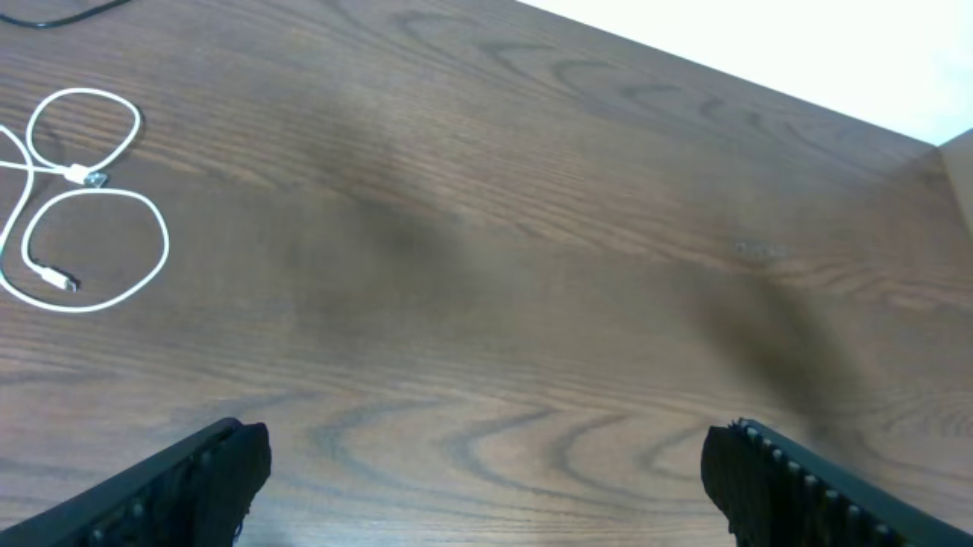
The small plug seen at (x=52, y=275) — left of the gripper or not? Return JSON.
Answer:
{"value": true}
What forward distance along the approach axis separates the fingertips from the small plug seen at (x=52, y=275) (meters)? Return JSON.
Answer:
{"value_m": 0.257}
